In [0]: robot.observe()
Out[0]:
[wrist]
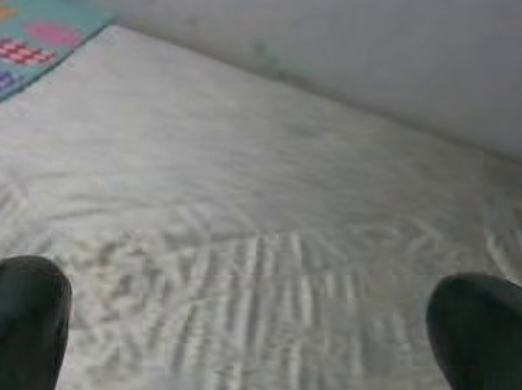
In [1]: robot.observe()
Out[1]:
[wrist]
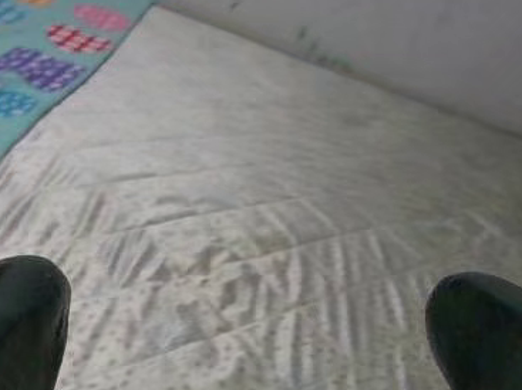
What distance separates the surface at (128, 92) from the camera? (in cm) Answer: 103.2 centimetres
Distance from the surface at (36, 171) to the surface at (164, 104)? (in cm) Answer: 34.8 centimetres
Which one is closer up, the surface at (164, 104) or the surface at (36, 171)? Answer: the surface at (36, 171)
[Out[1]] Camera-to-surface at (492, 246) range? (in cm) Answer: 105.4 centimetres
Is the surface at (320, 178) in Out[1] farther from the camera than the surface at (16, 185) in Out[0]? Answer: yes
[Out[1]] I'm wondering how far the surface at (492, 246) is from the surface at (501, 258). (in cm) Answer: 3.6 centimetres
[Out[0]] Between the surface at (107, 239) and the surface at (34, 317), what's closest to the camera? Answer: the surface at (34, 317)
